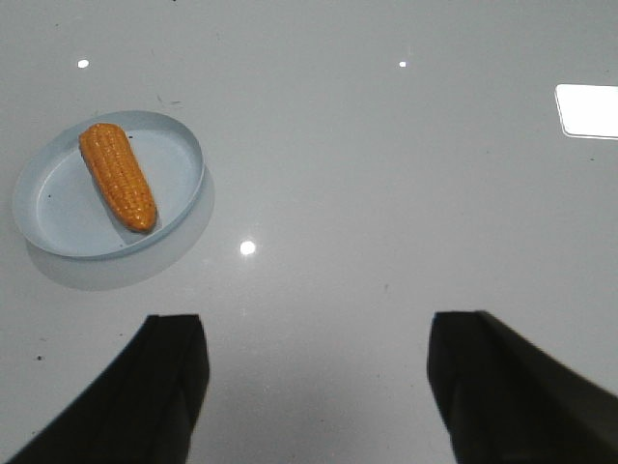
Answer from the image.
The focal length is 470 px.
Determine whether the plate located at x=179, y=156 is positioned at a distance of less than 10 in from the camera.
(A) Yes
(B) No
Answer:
(B)
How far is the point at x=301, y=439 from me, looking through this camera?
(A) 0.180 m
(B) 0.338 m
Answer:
(B)
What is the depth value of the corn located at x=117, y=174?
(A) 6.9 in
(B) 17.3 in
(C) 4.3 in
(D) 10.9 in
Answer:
(B)
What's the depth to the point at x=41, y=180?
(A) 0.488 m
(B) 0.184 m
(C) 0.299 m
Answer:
(A)
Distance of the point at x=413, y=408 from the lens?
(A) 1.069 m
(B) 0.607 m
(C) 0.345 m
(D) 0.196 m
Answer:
(C)
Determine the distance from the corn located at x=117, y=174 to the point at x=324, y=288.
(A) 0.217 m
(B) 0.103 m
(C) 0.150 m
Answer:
(A)
